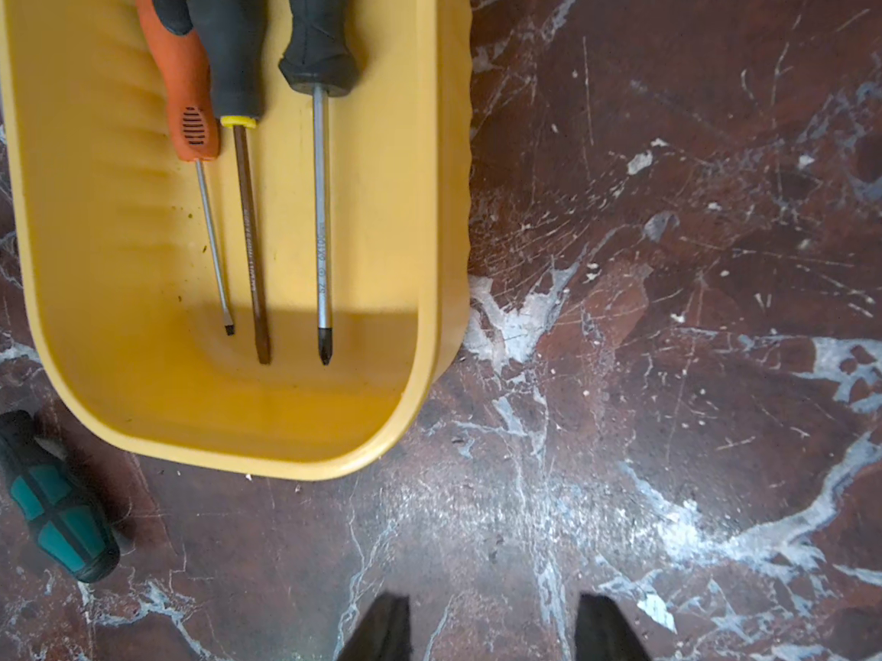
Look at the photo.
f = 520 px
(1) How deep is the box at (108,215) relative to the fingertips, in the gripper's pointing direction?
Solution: Roughly 5.6 in.
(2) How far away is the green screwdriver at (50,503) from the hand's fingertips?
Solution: Roughly 11.2 in.
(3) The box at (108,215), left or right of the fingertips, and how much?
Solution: 6.2 in left.
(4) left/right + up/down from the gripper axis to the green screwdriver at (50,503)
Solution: 8.9 in left; 4.3 in down.
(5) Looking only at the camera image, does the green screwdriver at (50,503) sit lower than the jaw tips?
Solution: No.
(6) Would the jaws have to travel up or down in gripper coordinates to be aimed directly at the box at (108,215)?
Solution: Up.
